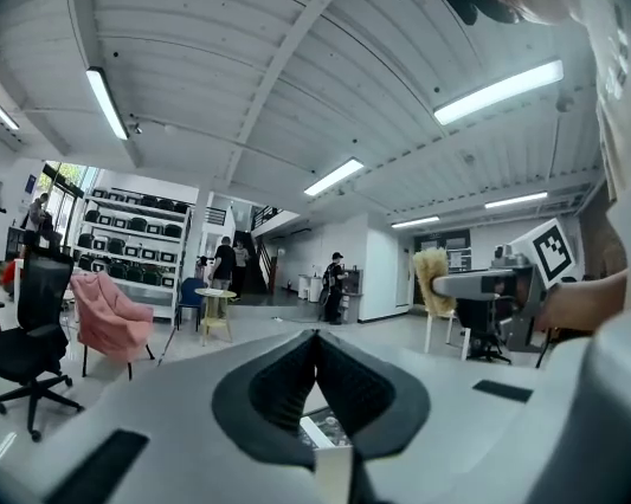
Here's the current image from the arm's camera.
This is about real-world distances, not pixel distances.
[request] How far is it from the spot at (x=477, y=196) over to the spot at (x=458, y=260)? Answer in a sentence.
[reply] The straight-line distance between the spot at (x=477, y=196) and the spot at (x=458, y=260) is 2.39m.
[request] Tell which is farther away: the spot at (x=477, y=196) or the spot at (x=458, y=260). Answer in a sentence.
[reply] Of the two, the spot at (x=477, y=196) and the spot at (x=458, y=260), the farther is the spot at (x=458, y=260).
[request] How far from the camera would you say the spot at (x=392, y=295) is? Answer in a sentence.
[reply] From the viewpoint of this photo, the spot at (x=392, y=295) is 4.84m away.
